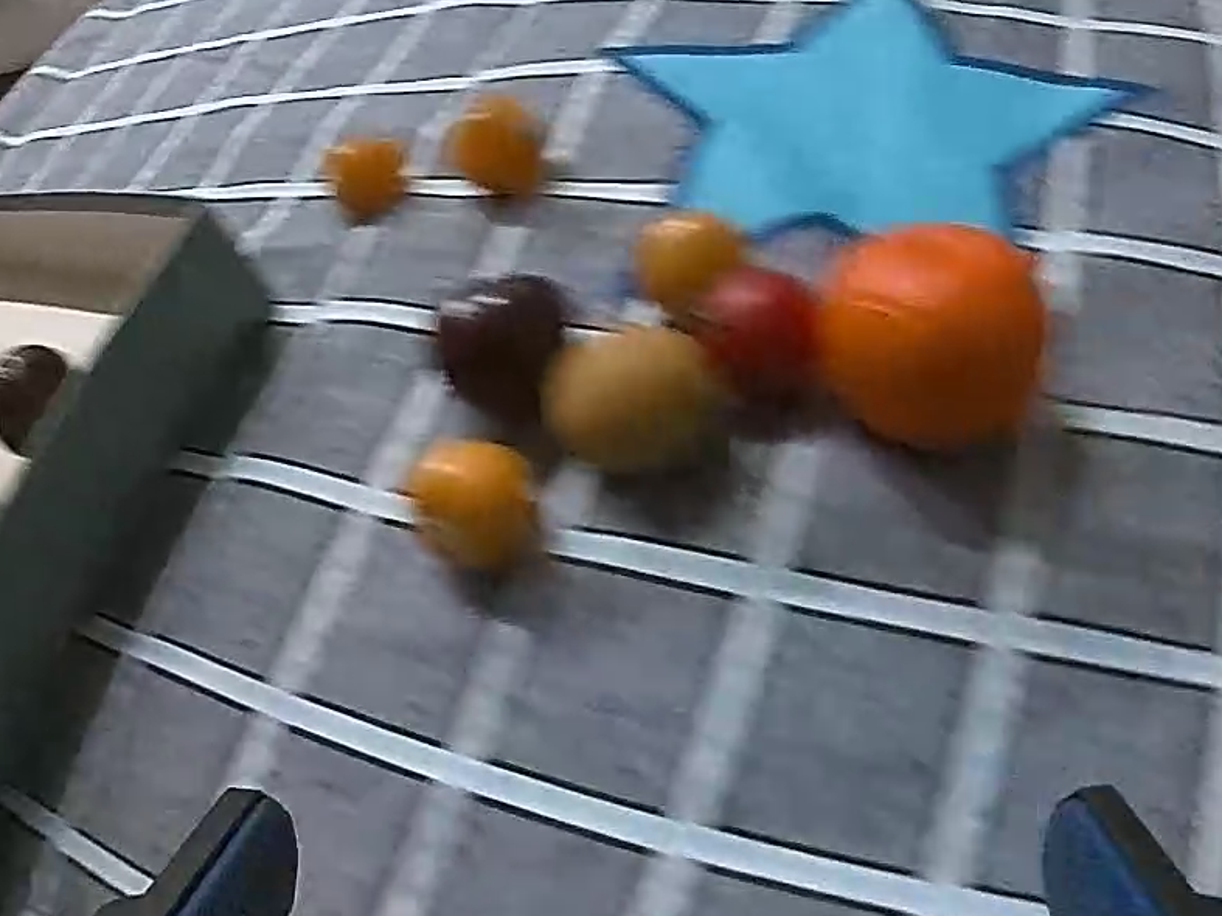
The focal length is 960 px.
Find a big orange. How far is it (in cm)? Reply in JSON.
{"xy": [929, 329], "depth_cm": 13.8}
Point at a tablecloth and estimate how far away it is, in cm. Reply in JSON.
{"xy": [842, 718], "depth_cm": 14.1}
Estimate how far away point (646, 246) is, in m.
0.174
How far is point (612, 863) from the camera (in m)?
0.139
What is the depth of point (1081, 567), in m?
0.143
